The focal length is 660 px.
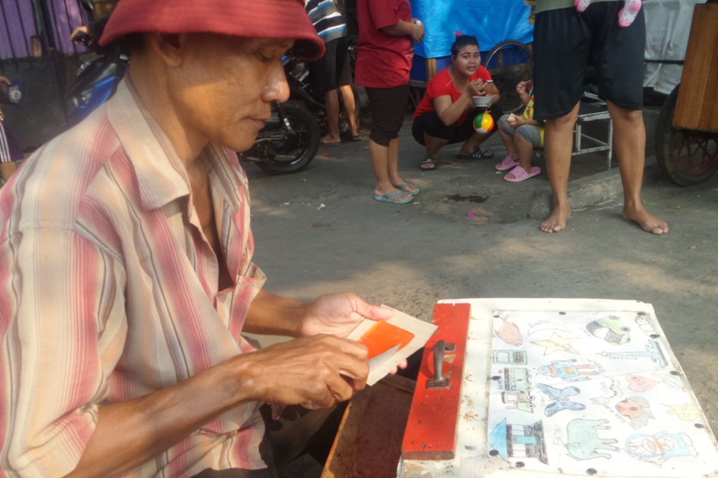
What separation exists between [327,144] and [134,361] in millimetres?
5823

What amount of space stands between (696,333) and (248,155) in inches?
159

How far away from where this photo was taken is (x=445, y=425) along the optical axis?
3.74 feet

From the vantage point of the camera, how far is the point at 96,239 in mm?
1018

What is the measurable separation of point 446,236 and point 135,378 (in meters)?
2.99

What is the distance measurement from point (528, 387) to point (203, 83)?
0.81 metres

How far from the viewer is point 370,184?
534 cm

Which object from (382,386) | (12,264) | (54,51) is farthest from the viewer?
(54,51)

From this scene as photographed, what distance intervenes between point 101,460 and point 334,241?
315 cm

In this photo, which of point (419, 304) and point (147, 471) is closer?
point (147, 471)

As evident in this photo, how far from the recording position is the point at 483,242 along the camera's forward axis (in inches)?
150

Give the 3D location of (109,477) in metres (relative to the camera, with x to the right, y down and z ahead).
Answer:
(-0.40, 0.39, 1.06)

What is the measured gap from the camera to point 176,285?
3.74 ft

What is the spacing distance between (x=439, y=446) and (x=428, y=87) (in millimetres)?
4966

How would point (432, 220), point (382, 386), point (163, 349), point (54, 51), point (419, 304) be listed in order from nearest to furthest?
point (163, 349)
point (382, 386)
point (419, 304)
point (432, 220)
point (54, 51)

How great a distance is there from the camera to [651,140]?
526 centimetres

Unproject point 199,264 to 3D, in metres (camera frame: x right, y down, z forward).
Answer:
(-0.31, 0.05, 1.26)

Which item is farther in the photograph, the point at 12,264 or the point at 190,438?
the point at 190,438

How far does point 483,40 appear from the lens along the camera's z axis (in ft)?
26.3

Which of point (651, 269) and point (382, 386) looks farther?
point (651, 269)

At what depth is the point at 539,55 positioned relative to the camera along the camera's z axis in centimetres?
367

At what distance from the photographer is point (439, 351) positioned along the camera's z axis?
1.27m

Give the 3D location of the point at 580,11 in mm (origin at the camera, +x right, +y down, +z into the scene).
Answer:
(1165, -1196, 3447)
